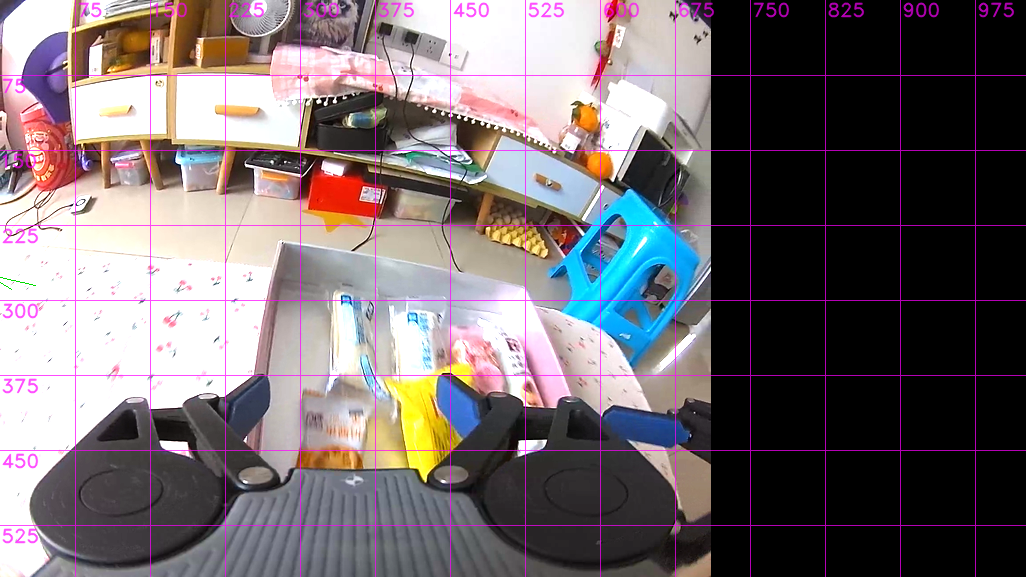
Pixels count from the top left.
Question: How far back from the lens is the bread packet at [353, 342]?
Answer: Approximately 23.2 cm.

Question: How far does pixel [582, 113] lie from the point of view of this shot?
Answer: Approximately 79.4 cm.

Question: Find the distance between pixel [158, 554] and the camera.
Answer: Approximately 3.4 cm.

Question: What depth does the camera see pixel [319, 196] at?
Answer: Approximately 92.7 cm.

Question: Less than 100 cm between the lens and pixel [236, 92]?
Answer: Yes.

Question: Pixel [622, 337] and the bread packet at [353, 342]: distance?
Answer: Approximately 94.9 cm.

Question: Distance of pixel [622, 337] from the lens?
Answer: Approximately 73.6 cm.

